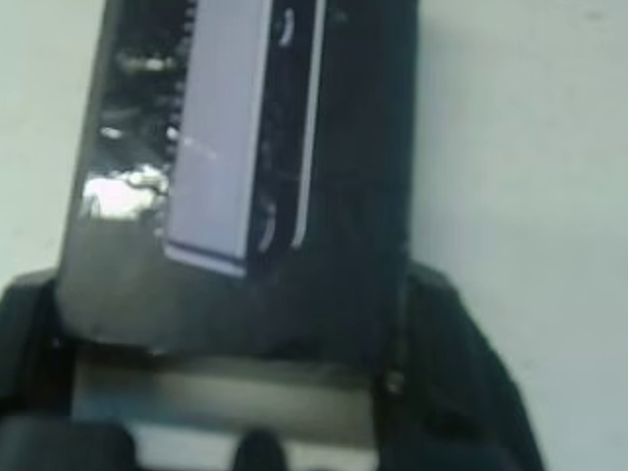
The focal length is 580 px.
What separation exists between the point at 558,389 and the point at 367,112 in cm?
6.0

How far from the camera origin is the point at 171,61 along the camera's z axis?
0.342 feet

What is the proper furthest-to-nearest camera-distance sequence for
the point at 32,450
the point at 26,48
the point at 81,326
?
the point at 26,48 → the point at 81,326 → the point at 32,450

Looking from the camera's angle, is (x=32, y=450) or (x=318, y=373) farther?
(x=318, y=373)

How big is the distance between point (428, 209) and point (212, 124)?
51 millimetres

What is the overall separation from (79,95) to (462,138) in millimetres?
86

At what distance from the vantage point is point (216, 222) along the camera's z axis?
94mm

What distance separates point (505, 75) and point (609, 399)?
7.9 cm

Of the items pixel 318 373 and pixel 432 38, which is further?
pixel 432 38

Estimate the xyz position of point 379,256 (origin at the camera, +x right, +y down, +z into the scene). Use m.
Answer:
(0.010, 0.003, 0.095)

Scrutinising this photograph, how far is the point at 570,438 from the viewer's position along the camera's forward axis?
0.346ft

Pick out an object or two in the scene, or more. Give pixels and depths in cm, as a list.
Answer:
- shiny silvery-bluish strip [228, 87]: 10.3 cm

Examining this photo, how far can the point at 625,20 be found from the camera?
168mm

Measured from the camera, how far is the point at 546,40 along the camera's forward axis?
0.160 m

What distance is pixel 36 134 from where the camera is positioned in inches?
4.85

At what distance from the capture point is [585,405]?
10.9cm

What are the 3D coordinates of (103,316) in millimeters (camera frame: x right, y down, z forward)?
(-33, 12, 86)

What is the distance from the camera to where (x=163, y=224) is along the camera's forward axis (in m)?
0.093
